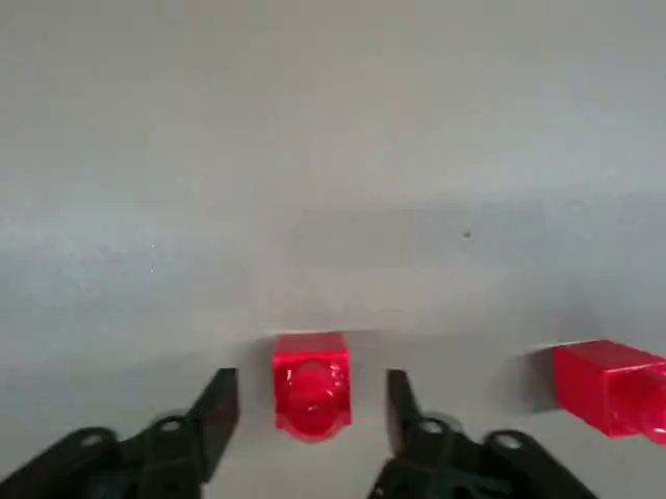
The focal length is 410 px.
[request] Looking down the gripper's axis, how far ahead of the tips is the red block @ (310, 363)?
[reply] 1.3 centimeters
